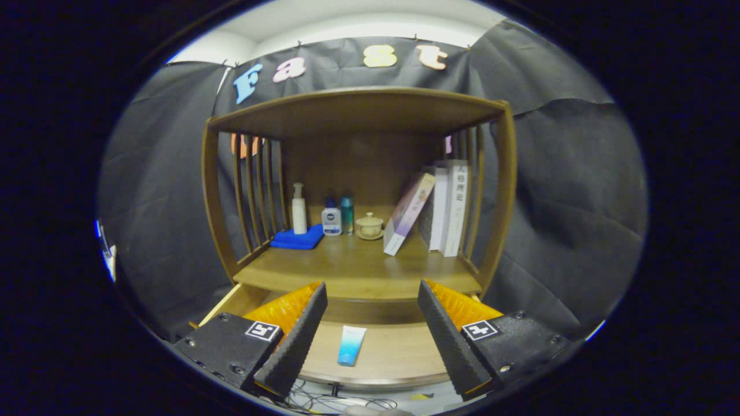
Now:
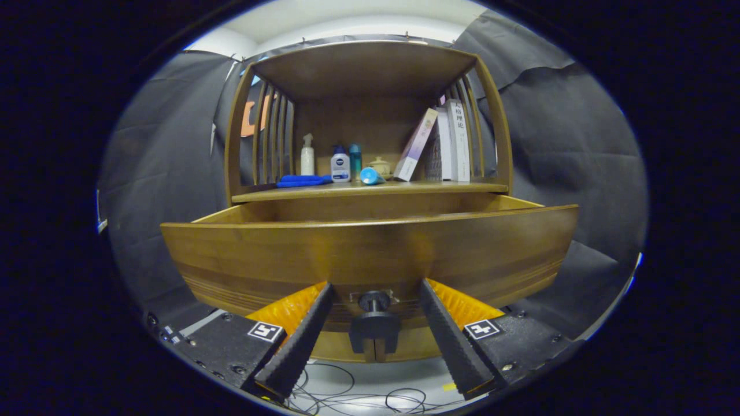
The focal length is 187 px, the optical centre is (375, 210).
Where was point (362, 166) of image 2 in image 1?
[354, 218]
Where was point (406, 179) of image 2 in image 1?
[391, 254]
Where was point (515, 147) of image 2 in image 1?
[522, 187]
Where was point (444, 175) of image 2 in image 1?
[432, 246]
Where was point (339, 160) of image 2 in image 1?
[330, 215]
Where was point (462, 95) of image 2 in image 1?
[470, 153]
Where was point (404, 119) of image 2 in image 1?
[402, 163]
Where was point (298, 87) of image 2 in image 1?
[282, 132]
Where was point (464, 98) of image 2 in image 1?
[472, 158]
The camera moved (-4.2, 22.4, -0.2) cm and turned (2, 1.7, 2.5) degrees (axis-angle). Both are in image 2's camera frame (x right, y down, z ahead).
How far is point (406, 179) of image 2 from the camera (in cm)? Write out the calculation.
Same point in image 1: (391, 254)
Lens distortion: too large to triangulate
Depth ≈ 45.3 cm
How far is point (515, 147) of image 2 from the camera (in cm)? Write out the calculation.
Same point in image 1: (522, 187)
Lens distortion: too large to triangulate
Depth ≈ 65.1 cm
